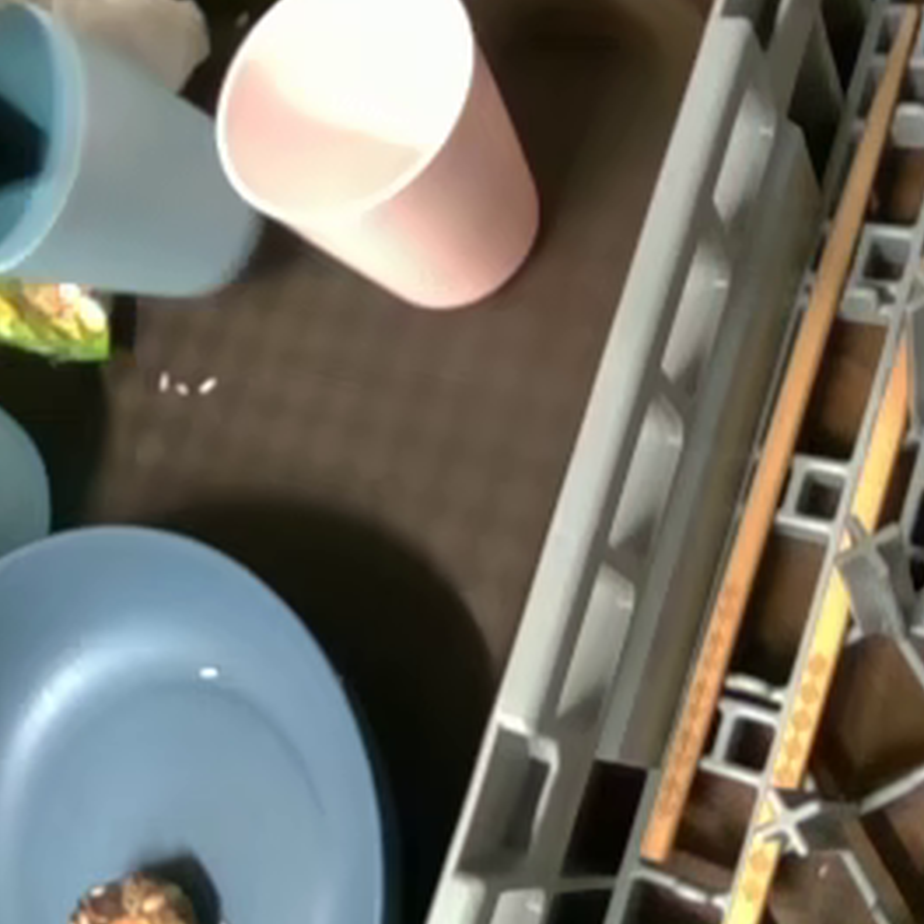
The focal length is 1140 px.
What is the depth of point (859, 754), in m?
0.286
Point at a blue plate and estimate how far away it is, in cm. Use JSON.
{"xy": [110, 736], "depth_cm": 37.9}
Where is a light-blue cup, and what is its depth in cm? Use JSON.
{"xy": [134, 222], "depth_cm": 32.9}
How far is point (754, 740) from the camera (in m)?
0.294
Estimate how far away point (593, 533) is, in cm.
23.1
